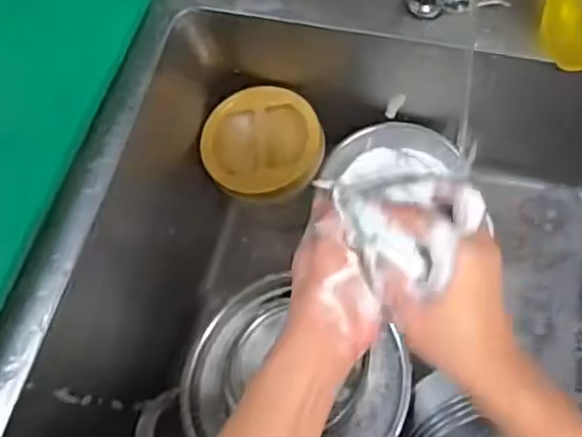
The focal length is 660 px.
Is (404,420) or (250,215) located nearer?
(404,420)

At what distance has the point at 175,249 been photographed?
0.87m

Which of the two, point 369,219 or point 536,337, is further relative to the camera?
point 536,337

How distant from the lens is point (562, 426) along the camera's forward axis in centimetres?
38.8

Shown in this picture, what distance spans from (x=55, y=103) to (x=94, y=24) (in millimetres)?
94

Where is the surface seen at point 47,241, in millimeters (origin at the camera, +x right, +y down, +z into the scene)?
(-202, 16, 653)

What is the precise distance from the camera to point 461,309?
0.41 metres

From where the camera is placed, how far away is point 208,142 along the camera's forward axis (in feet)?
2.71

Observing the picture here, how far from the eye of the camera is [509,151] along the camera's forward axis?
891mm

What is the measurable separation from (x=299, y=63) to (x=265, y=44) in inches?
2.05

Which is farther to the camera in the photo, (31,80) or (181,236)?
(181,236)

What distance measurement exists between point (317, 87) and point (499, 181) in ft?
0.94

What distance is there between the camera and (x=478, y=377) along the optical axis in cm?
39.9

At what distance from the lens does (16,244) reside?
2.123 feet

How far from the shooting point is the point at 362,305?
0.45m

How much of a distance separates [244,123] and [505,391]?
519mm

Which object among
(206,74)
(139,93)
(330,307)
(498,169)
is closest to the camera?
(330,307)

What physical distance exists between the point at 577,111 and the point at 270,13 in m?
0.42

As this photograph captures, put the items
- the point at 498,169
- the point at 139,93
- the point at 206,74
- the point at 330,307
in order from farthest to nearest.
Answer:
the point at 498,169, the point at 206,74, the point at 139,93, the point at 330,307

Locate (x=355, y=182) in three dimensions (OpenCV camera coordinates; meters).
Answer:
(0.049, -0.027, 0.499)

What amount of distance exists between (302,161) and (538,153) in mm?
328

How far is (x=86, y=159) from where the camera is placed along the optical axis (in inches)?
26.59

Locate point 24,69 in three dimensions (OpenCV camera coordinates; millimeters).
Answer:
(-251, -150, 718)
